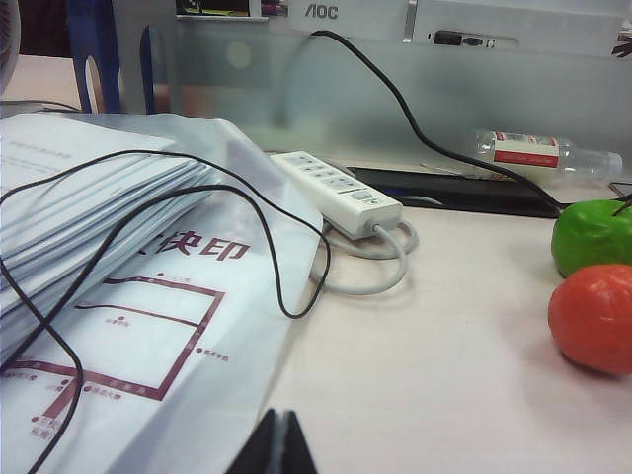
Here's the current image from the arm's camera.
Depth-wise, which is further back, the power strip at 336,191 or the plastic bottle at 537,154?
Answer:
The plastic bottle.
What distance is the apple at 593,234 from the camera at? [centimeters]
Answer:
38.1 cm.
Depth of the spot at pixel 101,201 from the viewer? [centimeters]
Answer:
32.6 cm.
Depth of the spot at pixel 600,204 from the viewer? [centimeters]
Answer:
40.5 cm.
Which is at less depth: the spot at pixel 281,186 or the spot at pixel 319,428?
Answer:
The spot at pixel 319,428.
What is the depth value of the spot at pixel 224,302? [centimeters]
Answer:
32.1 cm.
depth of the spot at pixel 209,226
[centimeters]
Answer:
40.4 cm.
